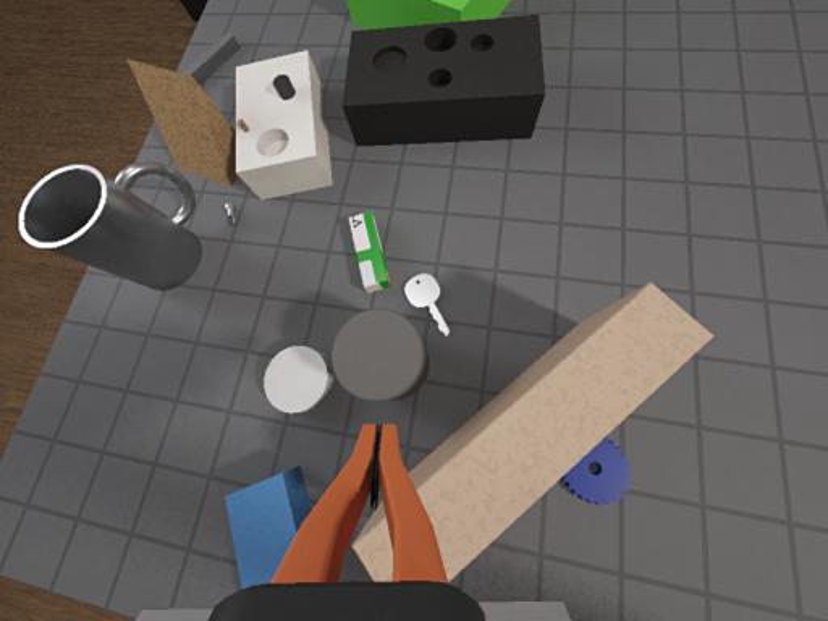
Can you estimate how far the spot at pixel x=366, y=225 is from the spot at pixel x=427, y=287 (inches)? 3.0
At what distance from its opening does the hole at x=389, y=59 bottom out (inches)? 0.2
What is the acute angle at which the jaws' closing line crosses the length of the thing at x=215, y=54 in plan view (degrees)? 51
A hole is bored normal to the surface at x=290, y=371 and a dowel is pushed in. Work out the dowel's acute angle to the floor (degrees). 90
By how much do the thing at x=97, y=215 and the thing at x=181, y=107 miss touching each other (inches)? 1.6
